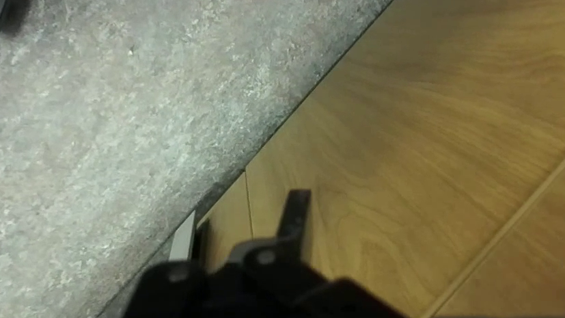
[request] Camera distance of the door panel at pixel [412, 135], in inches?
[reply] 15.7 inches
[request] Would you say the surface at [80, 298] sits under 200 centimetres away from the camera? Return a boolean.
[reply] true
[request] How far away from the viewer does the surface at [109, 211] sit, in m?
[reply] 0.912 metres
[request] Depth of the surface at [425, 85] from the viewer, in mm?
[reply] 442 millimetres
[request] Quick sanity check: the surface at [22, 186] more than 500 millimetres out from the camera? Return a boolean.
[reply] true
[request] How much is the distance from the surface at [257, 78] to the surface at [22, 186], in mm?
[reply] 422 millimetres
